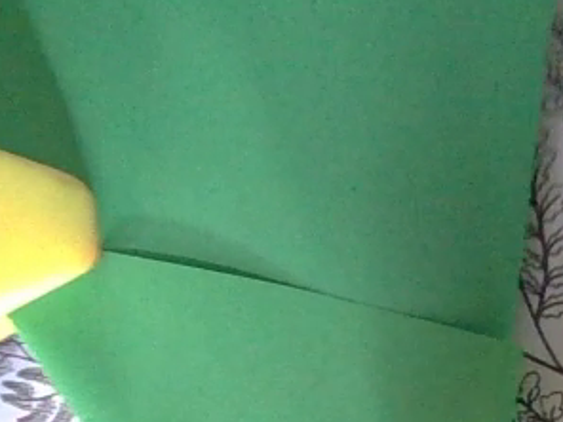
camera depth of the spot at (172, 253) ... 12.6 cm
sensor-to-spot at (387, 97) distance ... 10.6 cm
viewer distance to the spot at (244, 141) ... 11.8 cm
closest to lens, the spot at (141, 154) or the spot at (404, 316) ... the spot at (404, 316)
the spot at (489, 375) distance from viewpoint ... 9.7 cm
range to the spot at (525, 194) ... 9.5 cm
